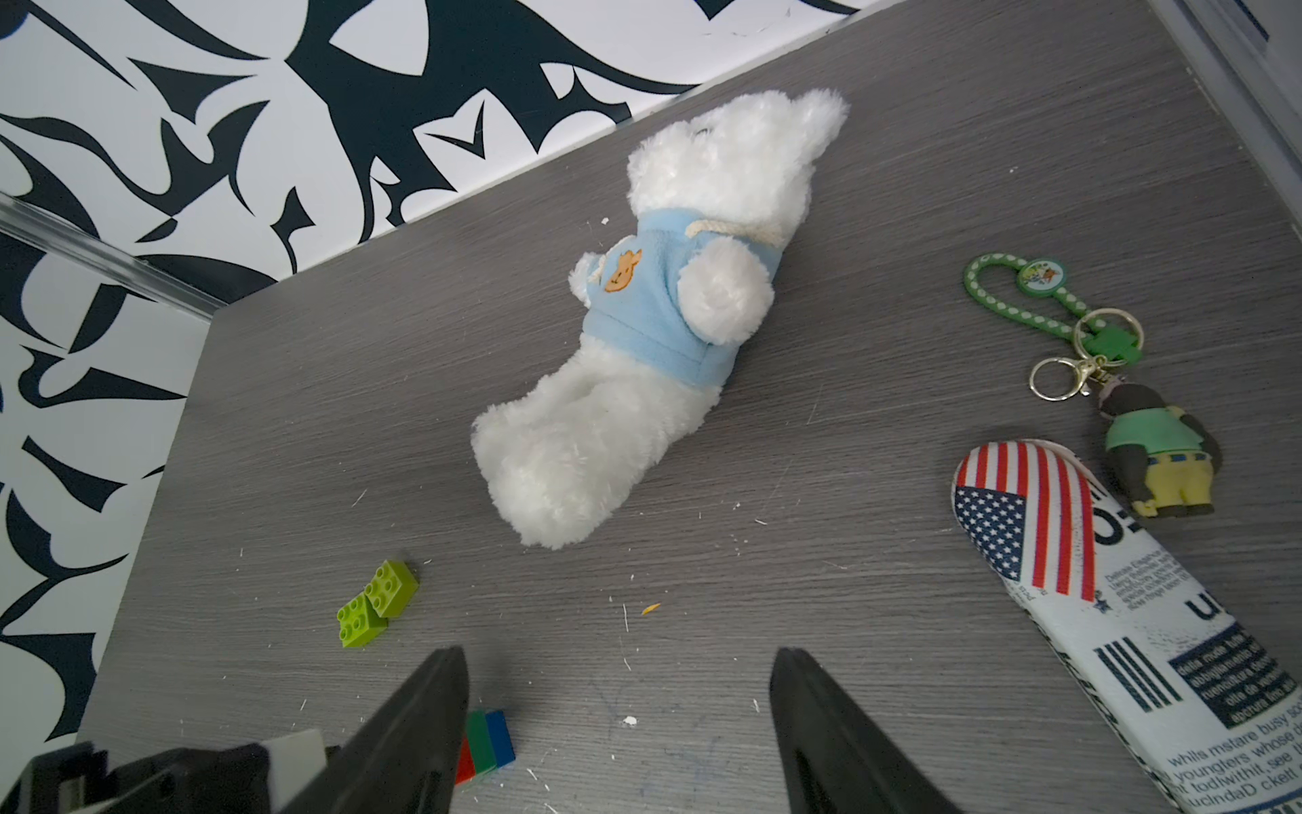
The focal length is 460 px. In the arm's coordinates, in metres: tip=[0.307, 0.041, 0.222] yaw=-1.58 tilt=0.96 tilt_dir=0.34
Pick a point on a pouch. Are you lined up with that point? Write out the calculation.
Pouch: at (1099, 613)
Spot straight below the gripper: (786, 641)
Gap right in the image: about 0.137 m
Gap up in the image: about 0.014 m
Image right, in the arm's axes = (cos(yaw), sin(yaw)) = (cos(-1.58), sin(-1.58)) = (-0.009, -1.000)
Image up, in the arm's axes = (-sin(yaw), cos(yaw)) = (1.000, -0.009)
Move = gap right * image right + gap up * image up = 0.137 * (-0.009, -1.000) + 0.014 * (1.000, -0.009) = (0.013, -0.137) m
Goal = tip + move = (0.307, 0.041) + (0.013, -0.137) = (0.320, -0.096) m
Length of the move = sqrt(0.013^2 + (-0.137)^2) = 0.138 m
Lined up (within 0.02 m)? 0.138 >= 0.02, so no
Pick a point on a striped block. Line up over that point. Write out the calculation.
Striped block: at (489, 739)
Spot straight below the gripper: (786, 641)
Gap right in the image: about -0.200 m
Gap up in the image: about -0.060 m
Image right, in the arm's axes = (cos(yaw), sin(yaw)) = (cos(-1.58), sin(-1.58)) = (-0.009, -1.000)
Image up, in the arm's axes = (-sin(yaw), cos(yaw)) = (1.000, -0.009)
Move = gap right * image right + gap up * image up = -0.200 * (-0.009, -1.000) + (-0.060) * (1.000, -0.009) = (-0.058, 0.201) m
Goal = tip + move = (0.307, 0.041) + (-0.058, 0.201) = (0.249, 0.242) m
Length of the move = sqrt((-0.058)^2 + 0.201^2) = 0.209 m
Already lined up (within 0.02 m)? 0.209 >= 0.02, so no
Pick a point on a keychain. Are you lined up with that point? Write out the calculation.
Keychain: at (1155, 451)
Spot straight below the gripper: (786, 641)
Gap right in the image: about 0.180 m
Gap up in the image: about 0.080 m
Image right, in the arm's axes = (cos(yaw), sin(yaw)) = (cos(-1.58), sin(-1.58)) = (-0.009, -1.000)
Image up, in the arm's axes = (-sin(yaw), cos(yaw)) = (1.000, -0.009)
Move = gap right * image right + gap up * image up = 0.180 * (-0.009, -1.000) + 0.080 * (1.000, -0.009) = (0.078, -0.181) m
Goal = tip + move = (0.307, 0.041) + (0.078, -0.181) = (0.385, -0.140) m
Length of the move = sqrt(0.078^2 + (-0.181)^2) = 0.197 m
Lined up (within 0.02 m)? 0.197 >= 0.02, so no
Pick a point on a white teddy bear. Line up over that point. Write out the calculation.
White teddy bear: at (647, 338)
Spot straight below the gripper: (786, 641)
Gap right in the image: about -0.046 m
Gap up in the image: about 0.154 m
Image right, in the arm's axes = (cos(yaw), sin(yaw)) = (cos(-1.58), sin(-1.58)) = (-0.009, -1.000)
Image up, in the arm's axes = (-sin(yaw), cos(yaw)) = (1.000, -0.009)
Move = gap right * image right + gap up * image up = -0.046 * (-0.009, -1.000) + 0.154 * (1.000, -0.009) = (0.154, 0.045) m
Goal = tip + move = (0.307, 0.041) + (0.154, 0.045) = (0.461, 0.086) m
Length of the move = sqrt(0.154^2 + 0.045^2) = 0.160 m
Already lined up (within 0.02 m)? 0.160 >= 0.02, so no
